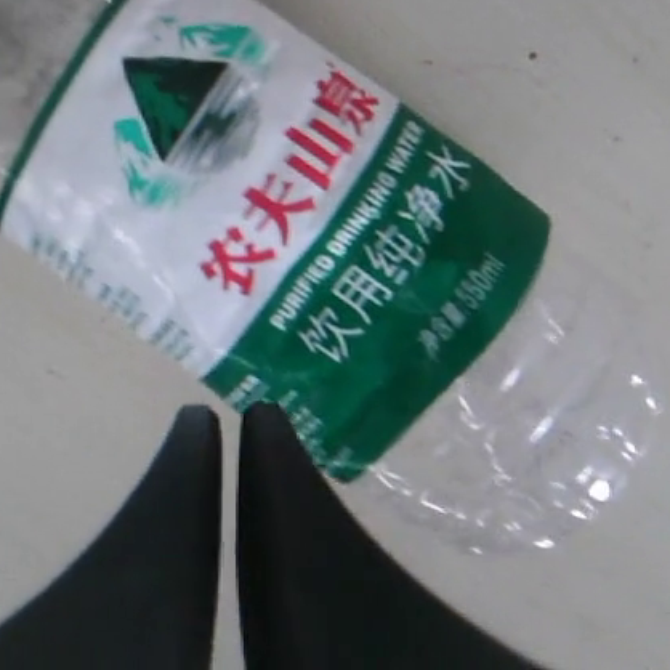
the bottle near (286, 220) relative to the jaws, all three axes please
Reply in plain English.
=> That's 11 mm right, 25 mm up and 42 mm forward.
